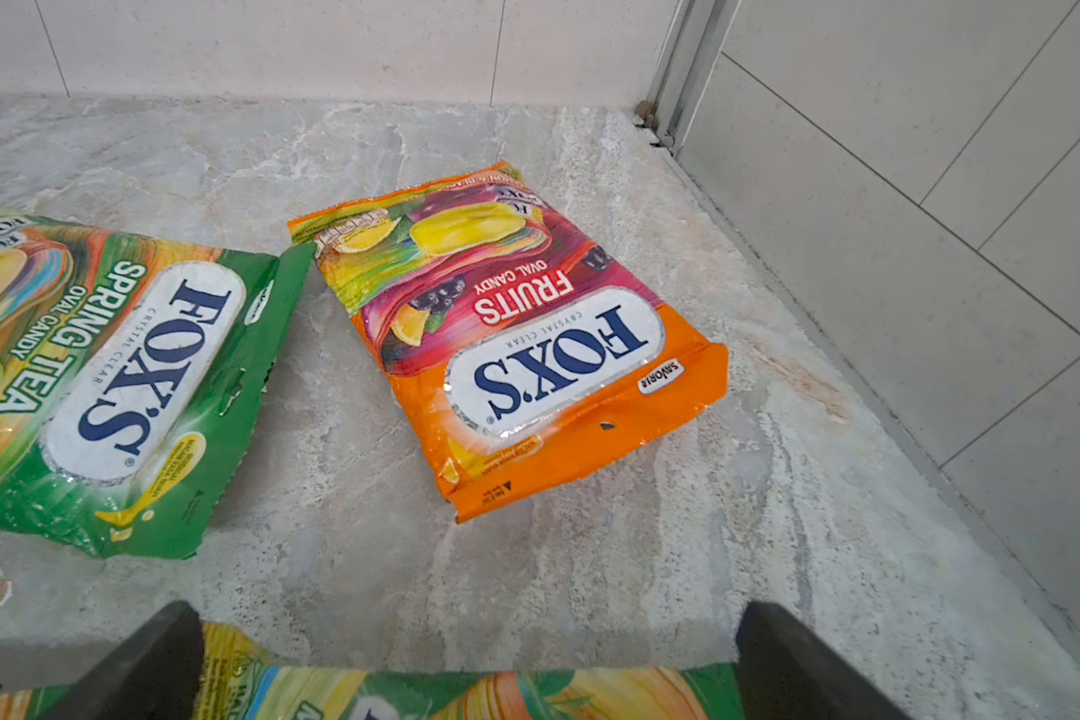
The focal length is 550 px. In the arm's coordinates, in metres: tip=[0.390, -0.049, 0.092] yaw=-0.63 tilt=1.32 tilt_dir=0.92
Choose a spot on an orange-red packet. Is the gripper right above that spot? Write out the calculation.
Orange-red packet: at (526, 337)
Where the gripper would land: (451, 717)
Offset right in the image ~ 0.024 m
Offset up in the image ~ 0.116 m
Image right, in the arm's axes = (cos(yaw), sin(yaw)) = (cos(-0.63), sin(-0.63)) = (0.808, -0.589)
Image up, in the arm's axes = (-sin(yaw), cos(yaw)) = (0.589, 0.808)
Move = offset right * image right + offset up * image up = 0.024 * (0.808, -0.589) + 0.116 * (0.589, 0.808) = (0.088, 0.080) m
New position = tip + move = (0.390, -0.049) + (0.088, 0.080) = (0.478, 0.031) m
Distance to move = sqrt(0.088**2 + 0.080**2) = 0.119 m
Lined up (within 0.02 m)? 0.119 >= 0.02, so no
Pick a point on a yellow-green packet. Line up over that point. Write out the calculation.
Yellow-green packet: at (474, 719)
Where the gripper would land: (451, 717)
Offset right in the image ~ 0.006 m
Offset up in the image ~ 0.001 m
Image right, in the arm's axes = (cos(yaw), sin(yaw)) = (cos(-0.63), sin(-0.63)) = (0.808, -0.589)
Image up, in the arm's axes = (-sin(yaw), cos(yaw)) = (0.589, 0.808)
Move = offset right * image right + offset up * image up = 0.006 * (0.808, -0.589) + 0.001 * (0.589, 0.808) = (0.005, -0.003) m
New position = tip + move = (0.390, -0.049) + (0.005, -0.003) = (0.395, -0.052) m
Distance to move = sqrt(0.005**2 + (-0.003)**2) = 0.006 m
Lined up to begin with (within 0.02 m)? 0.006 < 0.02, so yes
